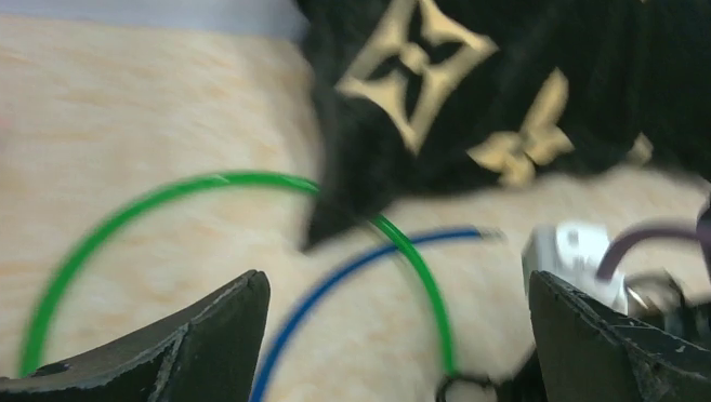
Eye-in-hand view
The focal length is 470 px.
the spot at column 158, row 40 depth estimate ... 58 centimetres
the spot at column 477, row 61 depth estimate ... 43 centimetres
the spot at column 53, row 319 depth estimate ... 35 centimetres
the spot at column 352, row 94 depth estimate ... 44 centimetres
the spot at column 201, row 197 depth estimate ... 45 centimetres
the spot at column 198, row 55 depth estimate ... 58 centimetres
